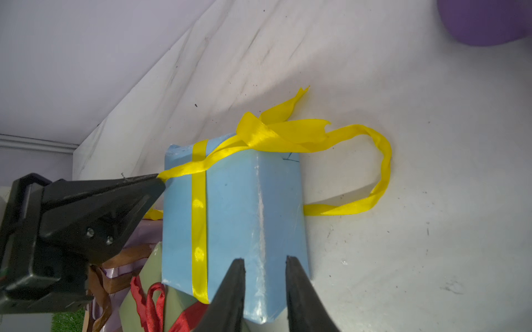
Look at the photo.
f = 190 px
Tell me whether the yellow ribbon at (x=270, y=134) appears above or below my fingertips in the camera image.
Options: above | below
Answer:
above
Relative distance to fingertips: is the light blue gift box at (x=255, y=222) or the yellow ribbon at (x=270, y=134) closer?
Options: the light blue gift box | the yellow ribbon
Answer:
the light blue gift box
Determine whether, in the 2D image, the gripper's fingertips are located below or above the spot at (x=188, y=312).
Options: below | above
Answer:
above
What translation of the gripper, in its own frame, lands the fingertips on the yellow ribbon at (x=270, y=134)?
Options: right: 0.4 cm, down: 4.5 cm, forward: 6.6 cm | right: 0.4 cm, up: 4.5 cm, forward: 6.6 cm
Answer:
right: 0.4 cm, up: 4.5 cm, forward: 6.6 cm
